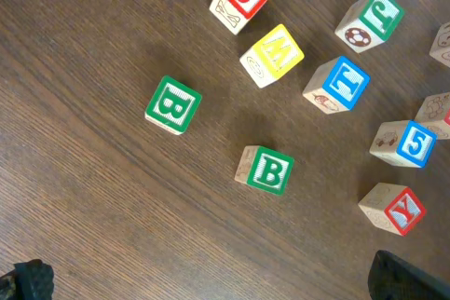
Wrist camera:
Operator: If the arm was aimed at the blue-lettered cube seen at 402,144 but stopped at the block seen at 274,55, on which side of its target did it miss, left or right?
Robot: Left
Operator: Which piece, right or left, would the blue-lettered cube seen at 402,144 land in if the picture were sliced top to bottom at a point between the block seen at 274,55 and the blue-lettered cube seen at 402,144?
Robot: Right
